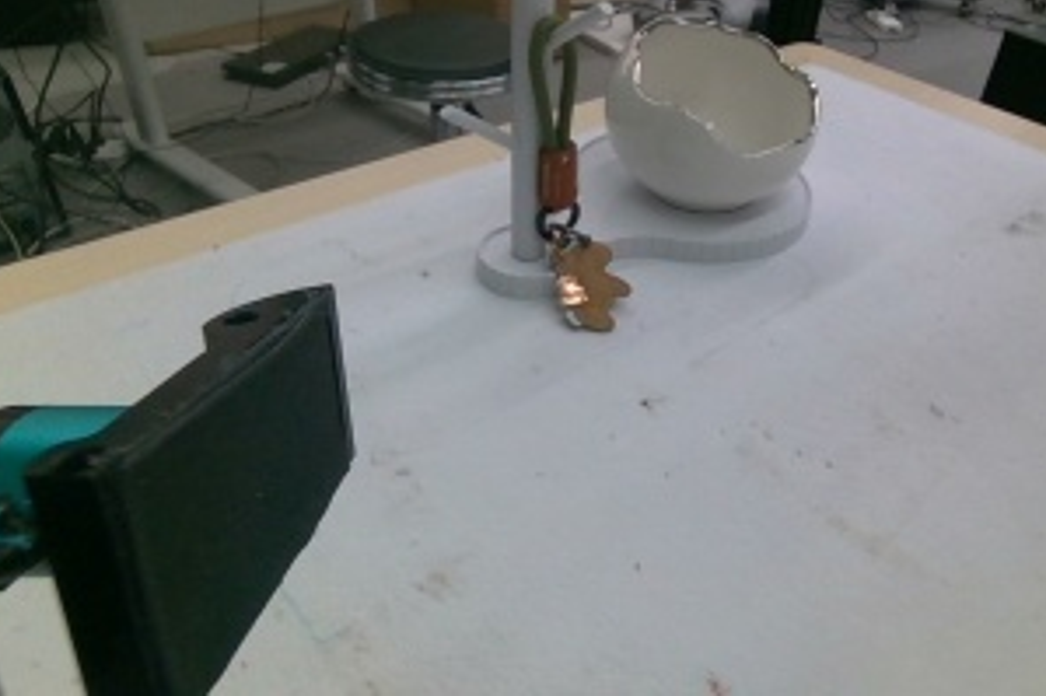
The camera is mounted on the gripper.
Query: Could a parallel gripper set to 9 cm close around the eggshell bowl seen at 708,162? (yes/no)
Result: No
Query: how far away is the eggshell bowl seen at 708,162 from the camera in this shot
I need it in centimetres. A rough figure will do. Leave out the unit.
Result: 44
